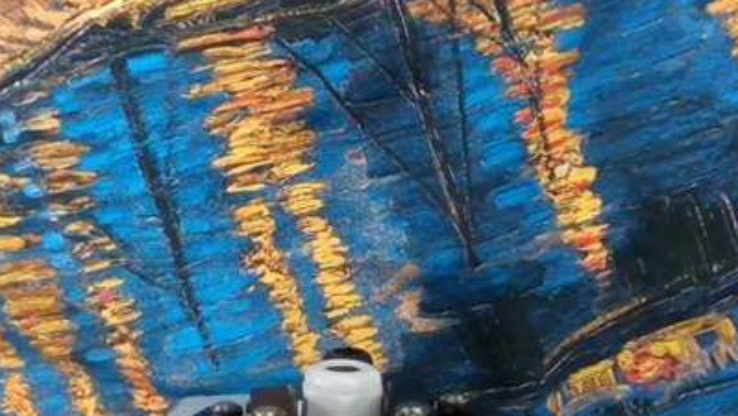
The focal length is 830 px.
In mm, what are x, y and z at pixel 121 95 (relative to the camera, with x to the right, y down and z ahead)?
(-147, -67, 490)

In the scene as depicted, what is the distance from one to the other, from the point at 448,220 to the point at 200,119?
6.24 inches

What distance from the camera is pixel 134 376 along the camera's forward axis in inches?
19.90

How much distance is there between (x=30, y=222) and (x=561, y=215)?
316mm

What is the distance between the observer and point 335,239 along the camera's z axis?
1.630ft

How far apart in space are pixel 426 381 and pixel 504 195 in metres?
0.121

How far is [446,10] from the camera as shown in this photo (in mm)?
480

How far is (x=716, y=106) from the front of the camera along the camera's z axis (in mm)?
481

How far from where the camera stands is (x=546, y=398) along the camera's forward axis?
50.5 cm

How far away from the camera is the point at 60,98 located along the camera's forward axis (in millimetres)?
492

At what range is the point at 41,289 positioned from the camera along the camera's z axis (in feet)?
1.644

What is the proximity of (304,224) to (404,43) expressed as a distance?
4.79 inches

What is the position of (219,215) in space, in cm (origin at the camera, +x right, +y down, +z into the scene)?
(-9.0, 0.4, 49.7)

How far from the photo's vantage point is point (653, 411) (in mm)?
504

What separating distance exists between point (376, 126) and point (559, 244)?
0.420ft

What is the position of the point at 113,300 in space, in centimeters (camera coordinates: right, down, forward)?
(-15.4, 5.6, 50.2)

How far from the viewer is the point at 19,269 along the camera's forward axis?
500 millimetres

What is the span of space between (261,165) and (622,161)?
210mm
